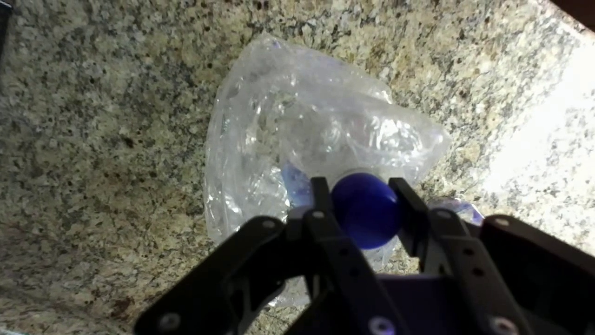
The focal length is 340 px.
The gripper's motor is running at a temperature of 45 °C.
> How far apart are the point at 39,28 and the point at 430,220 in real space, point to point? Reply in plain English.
Just about 372 mm.
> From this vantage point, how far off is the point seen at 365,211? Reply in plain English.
147 mm or so.
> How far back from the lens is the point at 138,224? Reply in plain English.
Maybe 398 mm.
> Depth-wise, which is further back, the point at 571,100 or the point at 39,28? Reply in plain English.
The more distant is the point at 571,100.
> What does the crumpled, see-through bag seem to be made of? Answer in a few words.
Thin clear plastic
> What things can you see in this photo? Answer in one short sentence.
A black gripper, a round dark blue object and a crumpled clear plastic bag on a speckled stone surface.
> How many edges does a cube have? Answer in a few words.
Twelve edges
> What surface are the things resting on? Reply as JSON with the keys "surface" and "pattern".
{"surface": "granite-like stone", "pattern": "speckled"}
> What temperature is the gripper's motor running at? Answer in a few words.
45 °C
